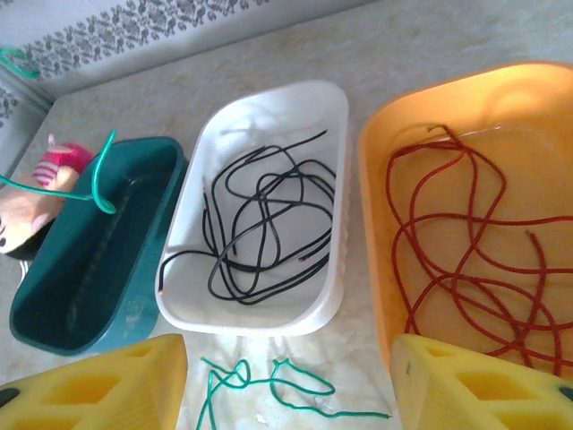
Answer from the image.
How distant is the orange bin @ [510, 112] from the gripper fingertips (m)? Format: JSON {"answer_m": 0.291}
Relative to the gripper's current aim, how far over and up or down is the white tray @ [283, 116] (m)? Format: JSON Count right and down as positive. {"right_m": -0.003, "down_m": -0.006}
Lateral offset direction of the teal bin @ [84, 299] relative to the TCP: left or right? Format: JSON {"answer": "left"}
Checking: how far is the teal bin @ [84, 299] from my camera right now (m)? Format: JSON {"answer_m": 0.419}
